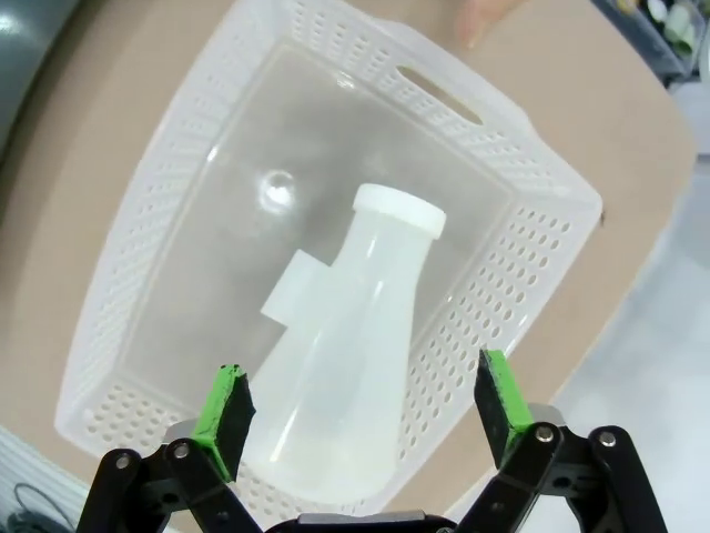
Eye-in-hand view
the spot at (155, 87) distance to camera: 0.216 metres
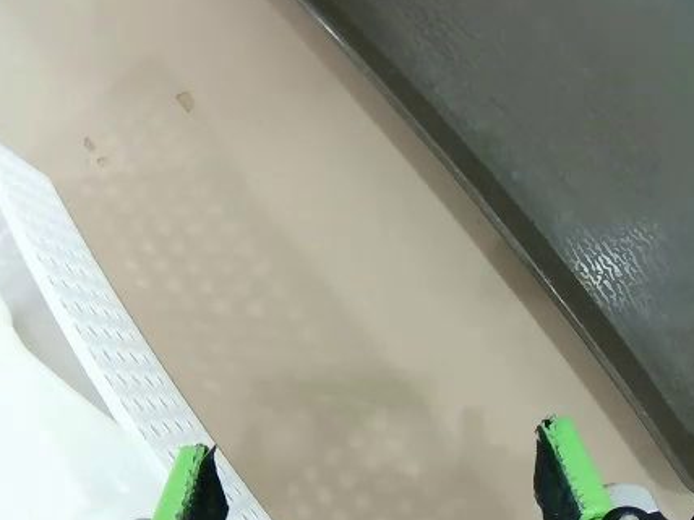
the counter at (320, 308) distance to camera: 0.254 metres
